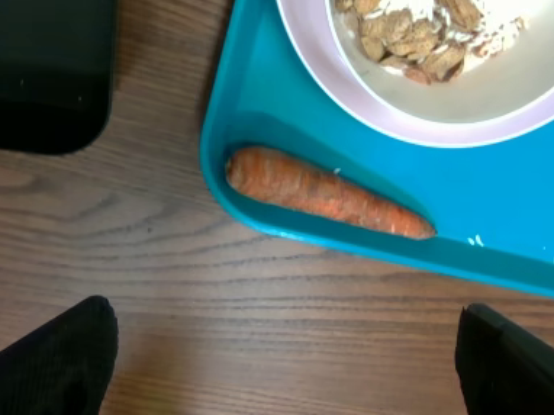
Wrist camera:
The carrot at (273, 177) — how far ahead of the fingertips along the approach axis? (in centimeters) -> About 12.8 centimeters.
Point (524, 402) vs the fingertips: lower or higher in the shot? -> Lower.
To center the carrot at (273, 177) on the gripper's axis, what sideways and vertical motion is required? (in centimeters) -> Left by 0.7 centimeters and down by 3.7 centimeters.
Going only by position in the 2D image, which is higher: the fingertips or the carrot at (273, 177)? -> The carrot at (273, 177).
